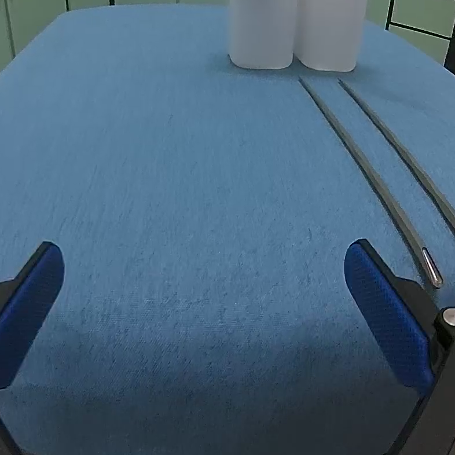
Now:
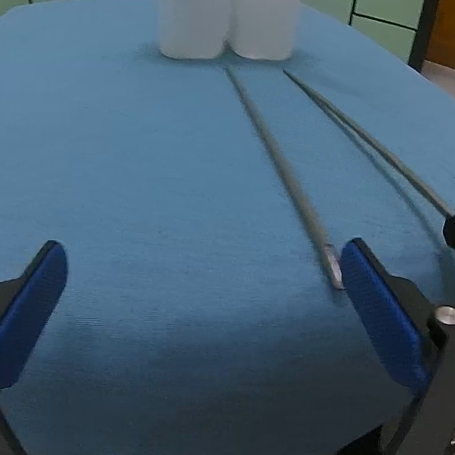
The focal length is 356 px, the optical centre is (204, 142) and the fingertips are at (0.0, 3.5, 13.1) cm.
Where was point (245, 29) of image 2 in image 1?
[312, 41]
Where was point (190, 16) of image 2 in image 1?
[262, 27]
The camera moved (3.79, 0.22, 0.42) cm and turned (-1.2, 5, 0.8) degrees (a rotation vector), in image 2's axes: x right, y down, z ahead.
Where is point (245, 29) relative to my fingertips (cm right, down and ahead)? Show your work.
Same point in image 1: (312, 41)
Lens distortion: too large to triangulate
Depth ≈ 34.4 cm
Right of the camera ≈ 4.2 cm
Down from the camera ≈ -11.3 cm
From the fingertips = (right, down, depth) - fingertips = (4.2, -11.3, 34.4) - (0.0, 3.5, 13.1) = (4.2, -14.8, 21.3) cm
Is that point where the fingertips would close? no
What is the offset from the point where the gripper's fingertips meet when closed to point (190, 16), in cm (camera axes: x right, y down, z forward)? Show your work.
Same point in image 1: (262, 27)
Lens distortion: too large to triangulate
Depth ≈ 32.0 cm
Right of the camera ≈ -1.3 cm
Down from the camera ≈ -11.9 cm
From the fingertips = (right, down, depth) - fingertips = (-1.3, -11.9, 32.0) - (0.0, 3.5, 13.1) = (-1.3, -15.4, 18.9) cm
Is that point where the fingertips would close? no
